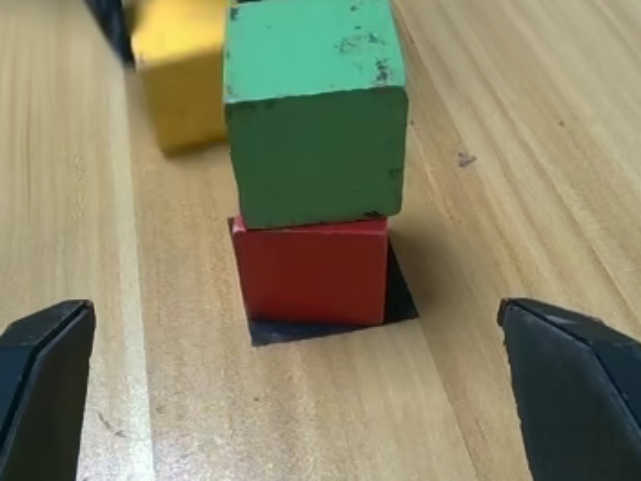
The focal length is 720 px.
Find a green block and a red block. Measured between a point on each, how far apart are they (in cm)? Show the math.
Green block: at (315, 71), depth ≈ 15.7 cm
Red block: at (311, 271), depth ≈ 19.5 cm
Offset across the image ≈ 4.3 cm
Depth offset = 19.5 - 15.7 = 3.8 cm
Distance = sqrt(offset across the image^2 + depth offset^2) = sqrt(4.3^2 + 3.8^2) = 5.7 cm
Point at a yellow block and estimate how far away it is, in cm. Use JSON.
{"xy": [178, 29], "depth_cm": 24.0}
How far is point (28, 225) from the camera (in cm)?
25.4
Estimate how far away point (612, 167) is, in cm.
23.5
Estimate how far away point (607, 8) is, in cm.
29.1
